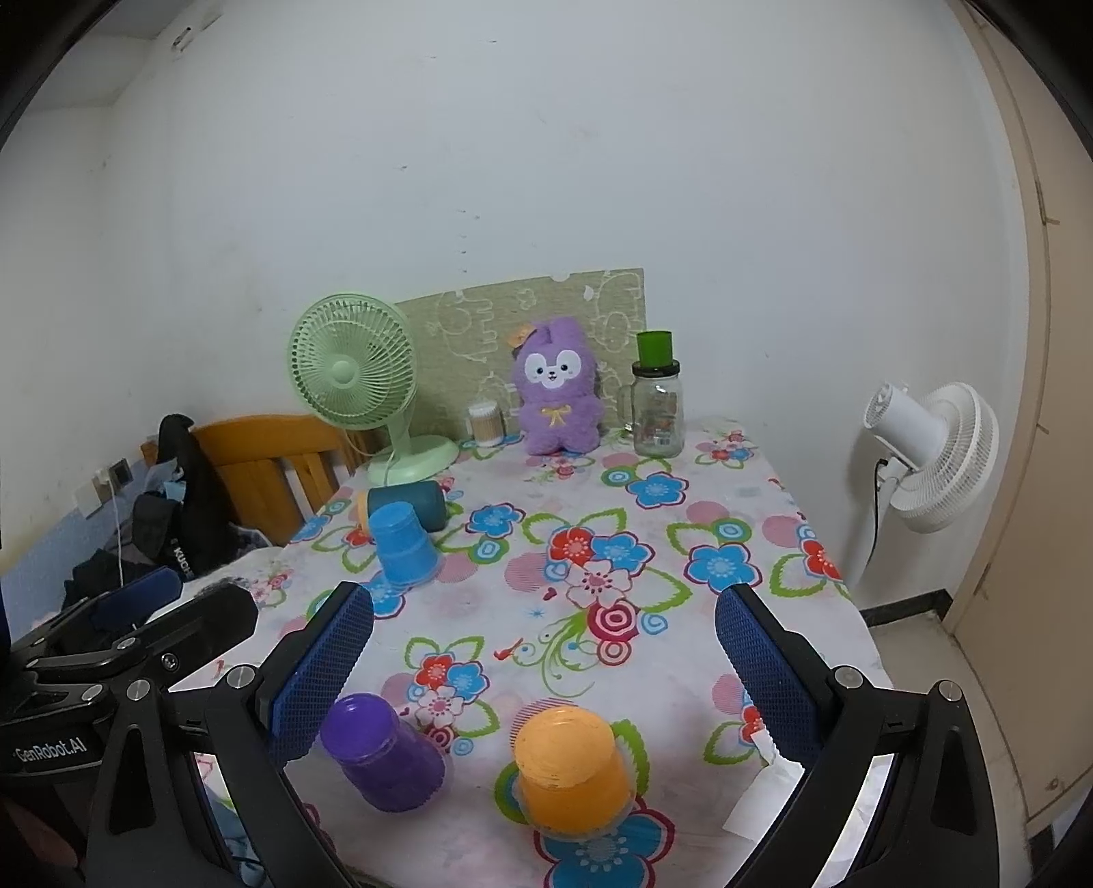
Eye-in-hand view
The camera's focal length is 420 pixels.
If the robot finishes with the orange cup near (570,768) and moves on to the blue cup near (405,543), is its sideways motion in the image to the right or left? -> left
Suppose a leash fixed at the camera lets a toy go as far as the orange cup near (570,768) at most. Could the toy get to the blue cup near (405,543)? -> no
If the gripper were lined up over the orange cup near (570,768) but meant to reach the purple cup near (382,754), which way should it shift in the image, right or left? -> left
If you ran a tape measure from the lens to each object, which of the purple cup near (382,754) or the blue cup near (405,543) would give the larger reading? -> the blue cup
